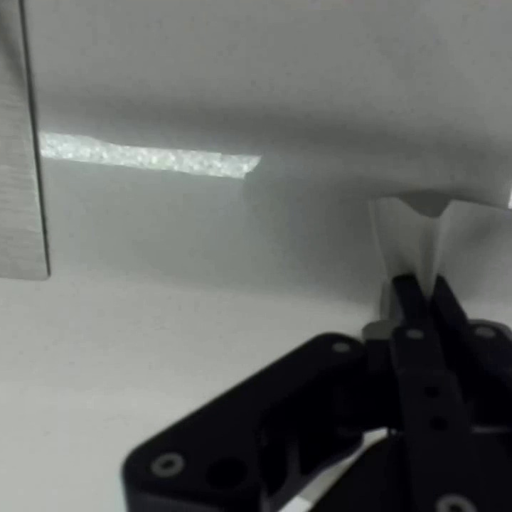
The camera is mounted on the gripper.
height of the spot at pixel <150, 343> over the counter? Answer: 0.0 cm
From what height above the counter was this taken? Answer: 14.9 cm
